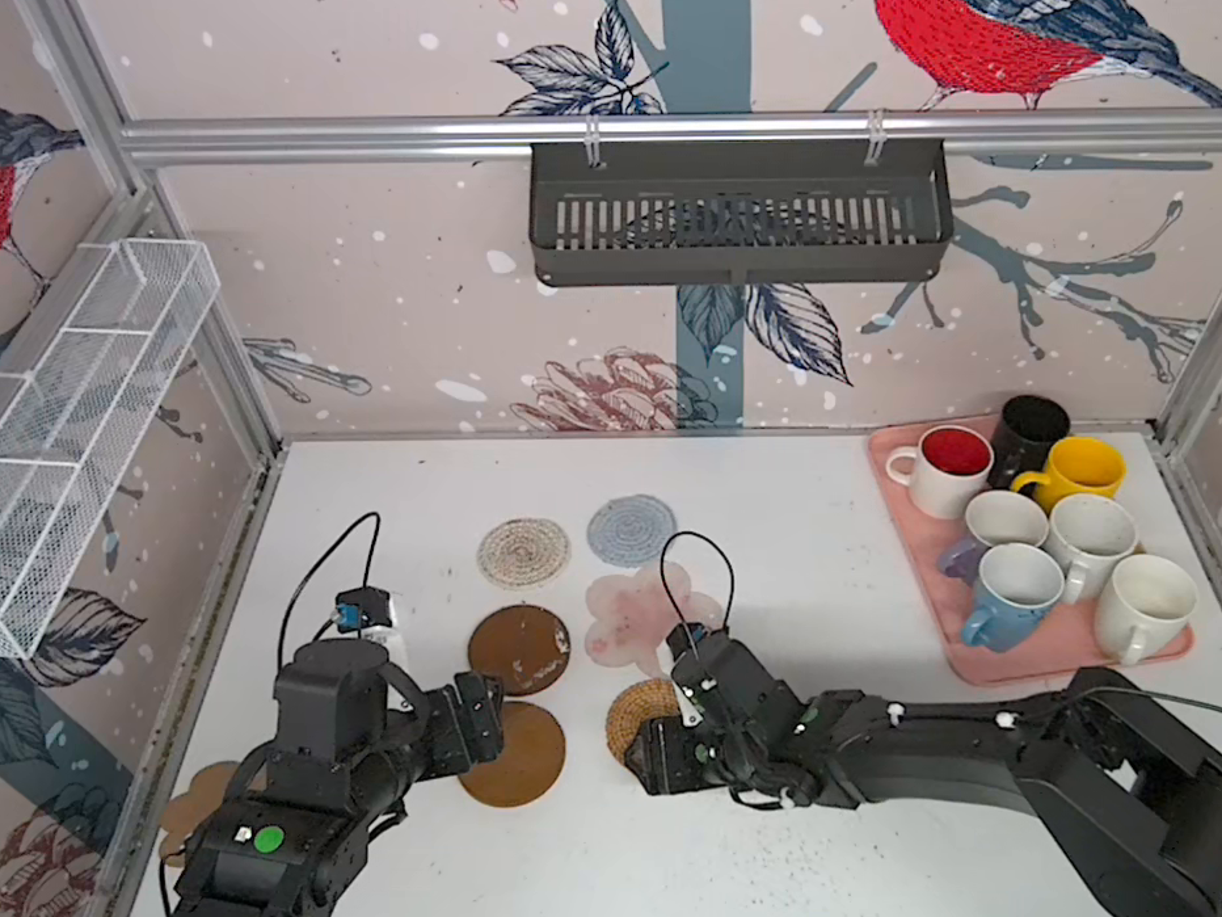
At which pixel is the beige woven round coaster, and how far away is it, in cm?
(521, 550), 111.0 cm
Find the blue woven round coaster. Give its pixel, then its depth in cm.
(630, 529), 112.6 cm
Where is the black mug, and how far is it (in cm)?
(1025, 433), 109.7 cm
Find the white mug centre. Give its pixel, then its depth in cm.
(1087, 531), 104.9 cm
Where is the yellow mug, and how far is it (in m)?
(1079, 465), 1.089 m
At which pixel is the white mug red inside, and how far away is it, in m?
(948, 463), 1.114 m
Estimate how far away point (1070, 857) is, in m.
0.525
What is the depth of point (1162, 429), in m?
1.256
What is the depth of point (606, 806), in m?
0.920
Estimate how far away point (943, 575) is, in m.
1.047
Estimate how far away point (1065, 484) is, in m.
1.053
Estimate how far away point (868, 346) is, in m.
1.191
